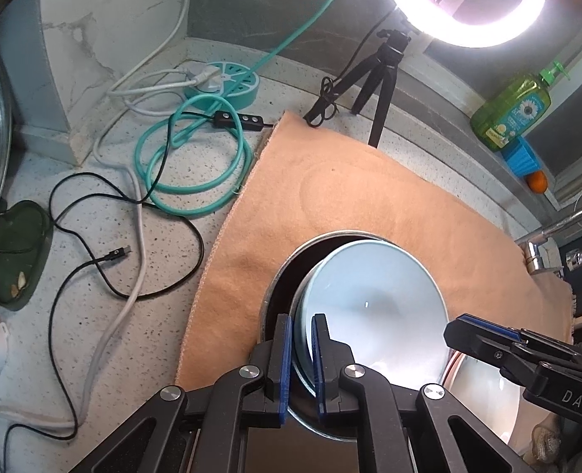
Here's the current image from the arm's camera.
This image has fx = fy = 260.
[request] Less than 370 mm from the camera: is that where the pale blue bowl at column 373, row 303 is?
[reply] yes
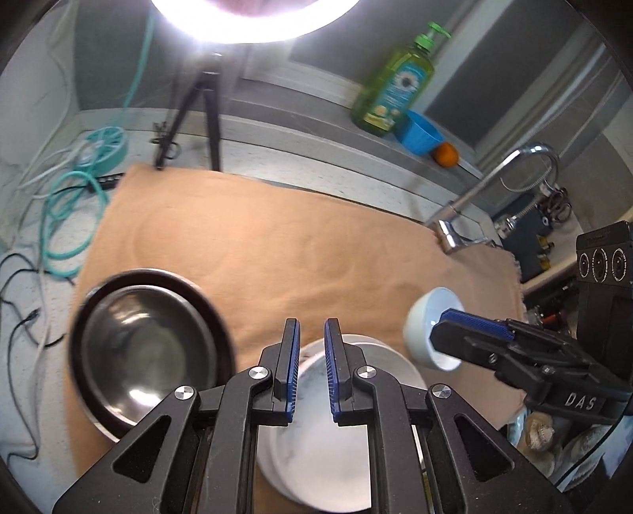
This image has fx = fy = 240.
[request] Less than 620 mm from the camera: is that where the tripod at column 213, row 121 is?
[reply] yes
